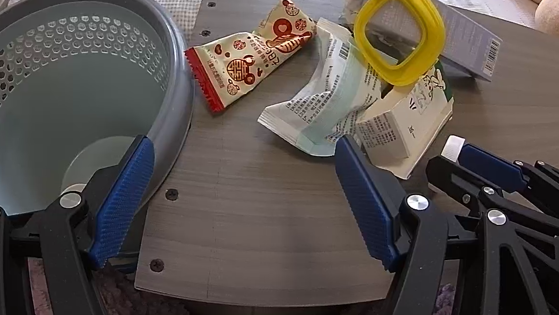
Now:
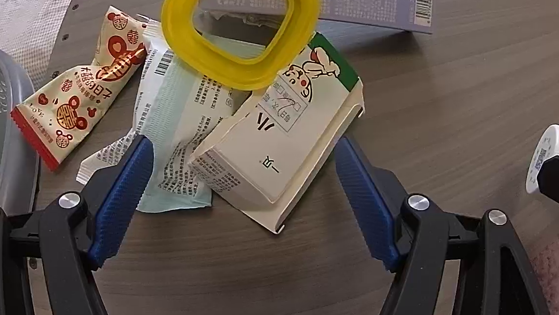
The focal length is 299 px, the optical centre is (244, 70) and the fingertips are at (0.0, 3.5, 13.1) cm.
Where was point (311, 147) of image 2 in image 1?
[428, 129]
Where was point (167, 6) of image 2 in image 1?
[360, 15]
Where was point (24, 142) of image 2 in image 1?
[191, 81]
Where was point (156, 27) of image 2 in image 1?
[326, 23]
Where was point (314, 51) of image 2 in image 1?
[436, 70]
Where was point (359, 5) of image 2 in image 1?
[457, 50]
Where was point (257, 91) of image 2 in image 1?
[399, 87]
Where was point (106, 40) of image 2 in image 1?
[274, 19]
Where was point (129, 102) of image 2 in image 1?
[286, 73]
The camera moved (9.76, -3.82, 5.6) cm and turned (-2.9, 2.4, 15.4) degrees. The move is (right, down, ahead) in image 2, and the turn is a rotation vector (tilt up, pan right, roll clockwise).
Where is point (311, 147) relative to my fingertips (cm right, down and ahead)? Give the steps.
Match in image 1: (428, 129)
Lens distortion: too large to triangulate
Estimated depth ≈ 13.0 cm
Right of the camera ≈ 3.0 cm
Down from the camera ≈ 3.5 cm
Offset = (right, down, depth) - fingertips = (3.0, 3.5, 13.0) - (0.0, 3.5, 13.1) = (3.0, 0.0, -0.1) cm
Would the fingertips close on that exact spot? maybe
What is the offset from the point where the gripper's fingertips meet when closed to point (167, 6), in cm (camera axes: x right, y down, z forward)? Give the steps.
Match in image 1: (360, 15)
Lens distortion: too large to triangulate
Estimated depth ≈ 14.2 cm
Right of the camera ≈ -3.8 cm
Down from the camera ≈ -3.2 cm
Offset = (right, down, depth) - fingertips = (-3.8, -3.2, 14.2) - (0.0, 3.5, 13.1) = (-3.8, -6.7, 1.1) cm
Would the fingertips close on that exact spot? no
